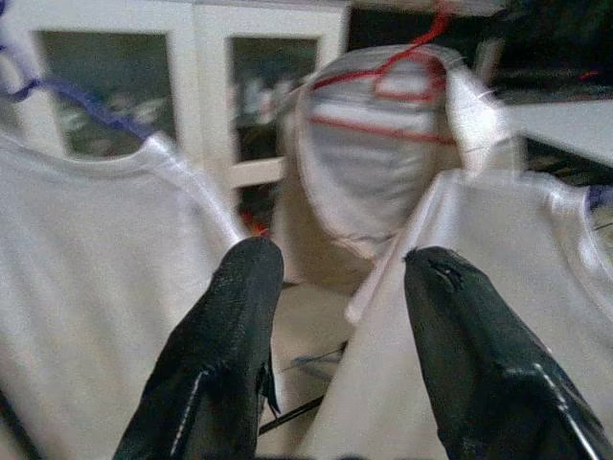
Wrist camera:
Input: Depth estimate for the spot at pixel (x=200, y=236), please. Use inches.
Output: 14.6
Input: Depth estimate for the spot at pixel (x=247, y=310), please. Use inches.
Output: 2.8
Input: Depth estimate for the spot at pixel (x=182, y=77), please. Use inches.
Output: 34.5
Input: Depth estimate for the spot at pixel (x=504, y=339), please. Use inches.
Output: 2.5
